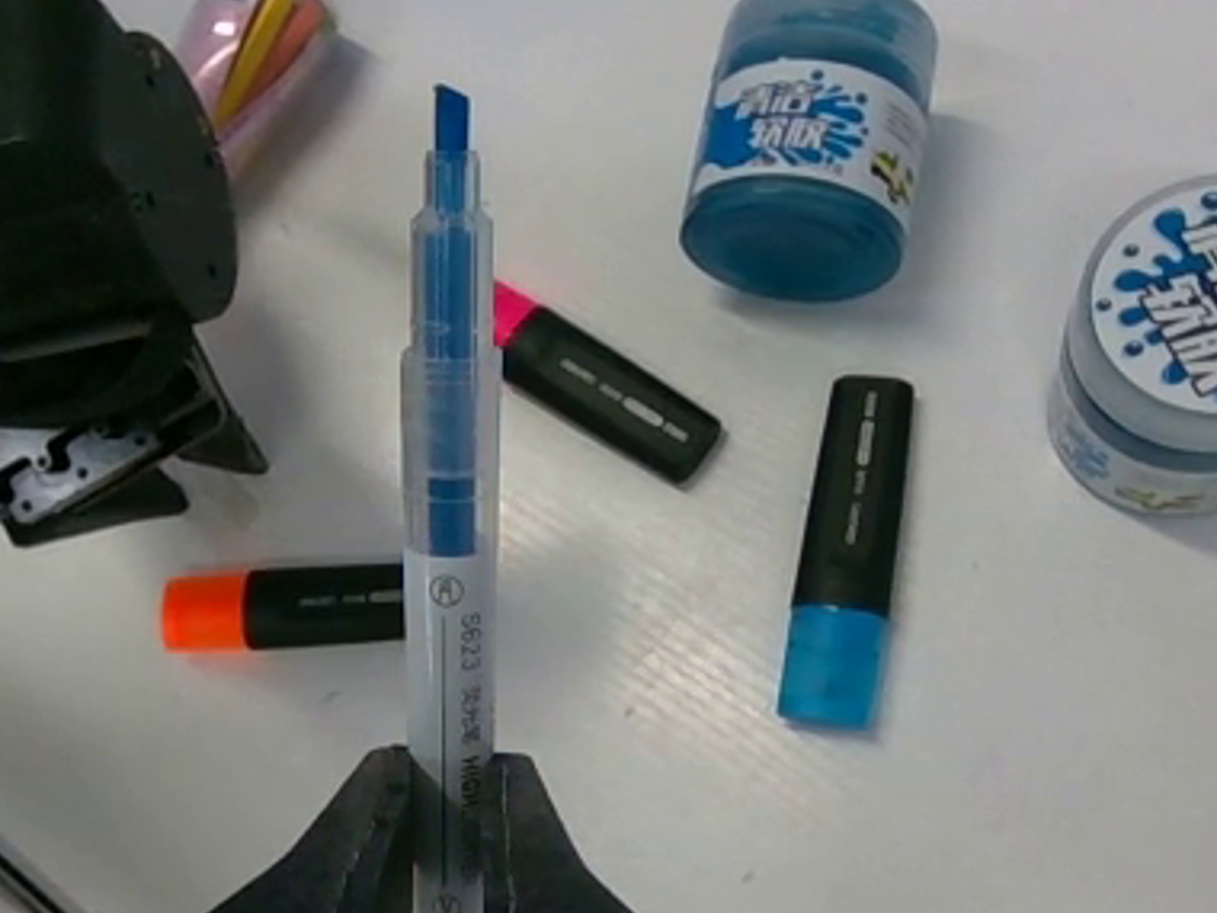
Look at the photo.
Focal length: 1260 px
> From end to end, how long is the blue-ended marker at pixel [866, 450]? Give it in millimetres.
104 mm
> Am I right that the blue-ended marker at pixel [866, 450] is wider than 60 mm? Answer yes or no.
no
